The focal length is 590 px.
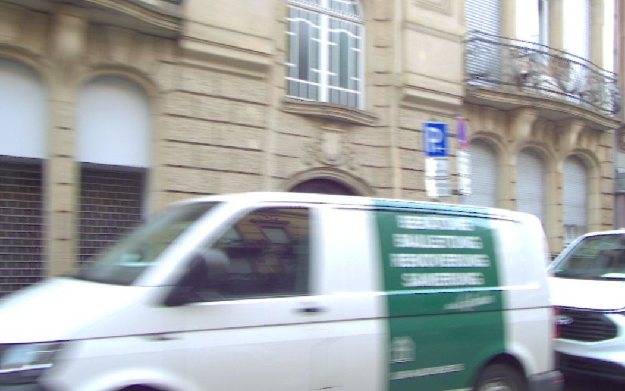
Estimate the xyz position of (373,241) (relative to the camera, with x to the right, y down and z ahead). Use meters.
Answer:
(0.43, 0.32, 4.22)

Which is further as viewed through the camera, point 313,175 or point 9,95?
point 313,175

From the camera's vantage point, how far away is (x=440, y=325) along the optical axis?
4.41 m

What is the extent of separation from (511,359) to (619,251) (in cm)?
431

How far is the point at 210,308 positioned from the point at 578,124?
36.0ft

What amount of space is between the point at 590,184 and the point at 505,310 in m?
8.96

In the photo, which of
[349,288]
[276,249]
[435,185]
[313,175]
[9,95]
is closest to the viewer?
[349,288]

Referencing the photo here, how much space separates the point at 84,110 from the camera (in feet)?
23.6

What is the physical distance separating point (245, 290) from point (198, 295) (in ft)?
1.06

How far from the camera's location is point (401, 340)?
415 centimetres

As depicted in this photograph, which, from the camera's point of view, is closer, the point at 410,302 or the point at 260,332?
the point at 260,332

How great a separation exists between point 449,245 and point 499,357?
1163 mm

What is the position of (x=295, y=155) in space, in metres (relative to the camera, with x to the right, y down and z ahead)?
(-0.25, -0.55, 8.64)

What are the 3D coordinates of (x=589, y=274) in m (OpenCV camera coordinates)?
(3.30, 0.91, 7.11)

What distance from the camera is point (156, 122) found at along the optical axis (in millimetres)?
7449

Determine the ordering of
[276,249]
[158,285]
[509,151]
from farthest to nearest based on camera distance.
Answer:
[509,151] > [276,249] > [158,285]

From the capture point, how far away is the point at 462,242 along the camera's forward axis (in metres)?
4.72

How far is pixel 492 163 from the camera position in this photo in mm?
11249

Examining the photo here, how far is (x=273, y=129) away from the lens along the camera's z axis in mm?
8486

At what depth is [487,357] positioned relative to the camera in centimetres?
477

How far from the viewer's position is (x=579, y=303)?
21.6ft

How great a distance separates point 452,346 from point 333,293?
1.17m

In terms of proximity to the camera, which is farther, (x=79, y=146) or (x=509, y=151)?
(x=509, y=151)
